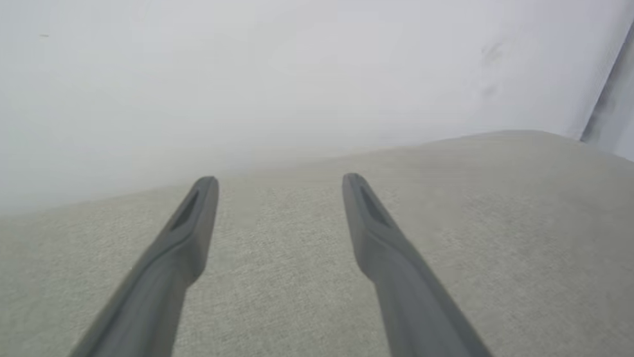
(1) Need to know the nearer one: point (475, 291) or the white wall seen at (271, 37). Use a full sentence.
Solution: Of point (475, 291) and the white wall seen at (271, 37), the one in front from the camera's view is point (475, 291).
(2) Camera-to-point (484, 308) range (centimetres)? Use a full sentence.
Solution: Point (484, 308) appears at a camera distance of 23.5cm.
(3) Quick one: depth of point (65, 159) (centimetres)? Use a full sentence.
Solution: As far as I can tell, point (65, 159) is 45.0cm from the camera.
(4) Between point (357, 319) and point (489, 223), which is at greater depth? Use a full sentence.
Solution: Between point (357, 319) and point (489, 223), the greater distance from the camera belongs to point (489, 223).
